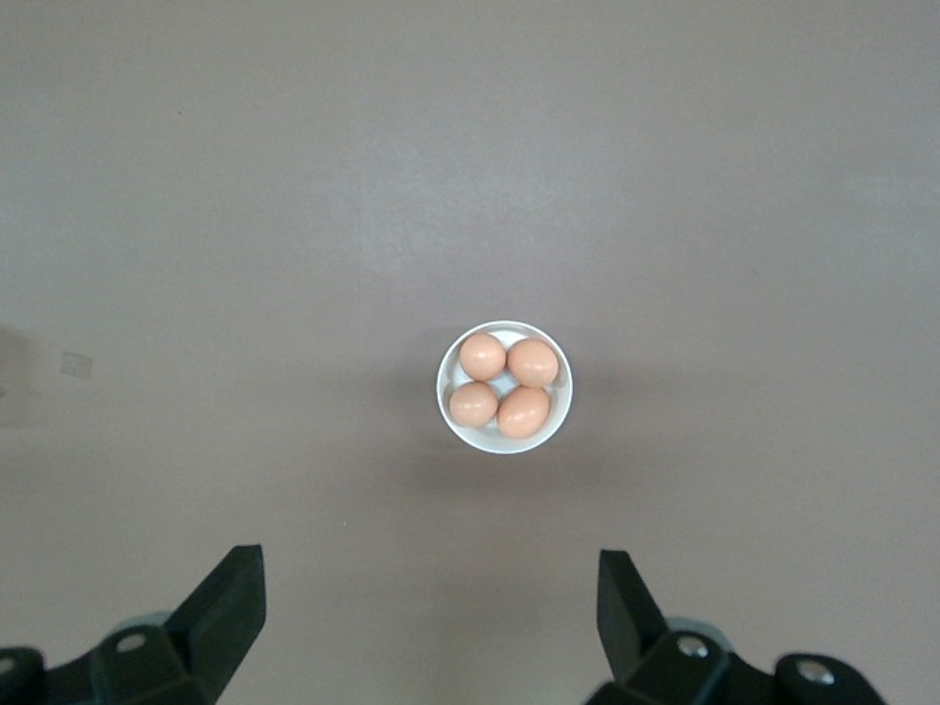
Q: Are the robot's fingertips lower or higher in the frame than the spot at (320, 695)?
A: higher
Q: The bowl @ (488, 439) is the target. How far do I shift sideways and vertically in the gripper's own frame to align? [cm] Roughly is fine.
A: 3 cm to the right, then 6 cm down
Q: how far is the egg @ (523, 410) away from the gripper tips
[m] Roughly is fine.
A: 0.35 m
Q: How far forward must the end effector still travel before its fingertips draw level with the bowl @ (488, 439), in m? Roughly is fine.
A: 0.35 m
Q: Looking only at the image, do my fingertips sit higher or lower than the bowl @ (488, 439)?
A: lower
